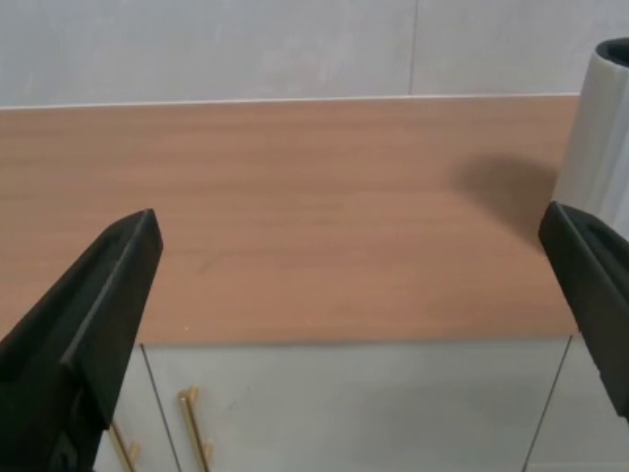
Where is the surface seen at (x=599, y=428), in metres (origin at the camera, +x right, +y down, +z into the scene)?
(0.321, 0.217, 0.564)

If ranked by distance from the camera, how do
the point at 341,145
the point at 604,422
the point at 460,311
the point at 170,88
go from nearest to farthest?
1. the point at 460,311
2. the point at 604,422
3. the point at 341,145
4. the point at 170,88

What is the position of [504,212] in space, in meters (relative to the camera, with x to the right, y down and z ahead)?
(0.222, -0.027, 0.598)

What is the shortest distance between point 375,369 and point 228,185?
31.3cm

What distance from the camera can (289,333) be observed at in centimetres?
44.4

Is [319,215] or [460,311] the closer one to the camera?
[460,311]

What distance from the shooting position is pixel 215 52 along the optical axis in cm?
90.0

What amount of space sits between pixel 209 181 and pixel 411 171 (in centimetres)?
27.1

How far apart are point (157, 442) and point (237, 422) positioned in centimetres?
10.0

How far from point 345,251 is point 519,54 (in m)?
0.62

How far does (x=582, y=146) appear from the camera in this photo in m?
0.46

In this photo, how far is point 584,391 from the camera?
52.0 cm

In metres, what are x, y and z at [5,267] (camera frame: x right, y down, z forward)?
(-0.320, 0.033, 0.524)

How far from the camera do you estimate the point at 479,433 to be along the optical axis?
0.56 metres

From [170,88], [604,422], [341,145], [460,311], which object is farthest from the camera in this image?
[170,88]

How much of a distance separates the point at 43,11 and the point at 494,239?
31.74 inches

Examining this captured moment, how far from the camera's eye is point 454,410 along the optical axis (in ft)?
1.74

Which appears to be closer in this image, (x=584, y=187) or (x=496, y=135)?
(x=584, y=187)

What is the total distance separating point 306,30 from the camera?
34.94 inches

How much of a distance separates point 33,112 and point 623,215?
3.050 feet

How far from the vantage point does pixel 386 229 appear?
0.57 metres

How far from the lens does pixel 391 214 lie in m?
0.60

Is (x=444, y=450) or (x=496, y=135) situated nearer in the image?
(x=444, y=450)
